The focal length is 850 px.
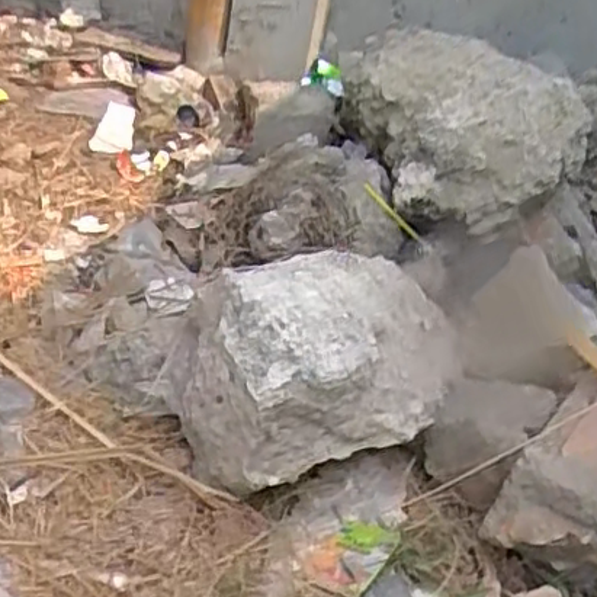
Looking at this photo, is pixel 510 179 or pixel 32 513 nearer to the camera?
pixel 32 513

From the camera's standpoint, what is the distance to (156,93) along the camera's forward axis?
61.07 inches

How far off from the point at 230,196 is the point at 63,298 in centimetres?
36.7

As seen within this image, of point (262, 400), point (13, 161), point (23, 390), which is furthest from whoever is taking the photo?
point (13, 161)

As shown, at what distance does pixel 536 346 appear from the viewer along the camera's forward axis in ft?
3.365

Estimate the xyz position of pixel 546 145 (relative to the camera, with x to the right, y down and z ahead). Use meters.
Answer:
(0.340, -0.209, 1.169)

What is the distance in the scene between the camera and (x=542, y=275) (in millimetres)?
1110

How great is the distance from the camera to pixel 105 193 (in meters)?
1.332

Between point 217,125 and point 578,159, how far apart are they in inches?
24.31

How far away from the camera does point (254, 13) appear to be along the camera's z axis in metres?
1.557

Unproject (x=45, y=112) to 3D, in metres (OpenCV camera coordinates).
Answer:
(-0.435, -0.320, 1.445)

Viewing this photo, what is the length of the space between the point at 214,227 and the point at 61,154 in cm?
28.9

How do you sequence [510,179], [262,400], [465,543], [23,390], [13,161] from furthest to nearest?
[13,161] → [510,179] → [23,390] → [465,543] → [262,400]

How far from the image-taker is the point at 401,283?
1109mm

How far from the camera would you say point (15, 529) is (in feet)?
2.911

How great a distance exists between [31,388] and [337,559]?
0.418m

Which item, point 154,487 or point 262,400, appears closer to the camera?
point 262,400

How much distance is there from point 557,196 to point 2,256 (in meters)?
0.852

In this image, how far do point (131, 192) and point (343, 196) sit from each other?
1.151ft

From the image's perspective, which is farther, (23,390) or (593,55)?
(593,55)

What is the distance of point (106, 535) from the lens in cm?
90.7

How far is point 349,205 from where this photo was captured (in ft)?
4.066

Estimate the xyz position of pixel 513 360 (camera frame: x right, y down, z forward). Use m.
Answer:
(0.256, 0.074, 1.015)
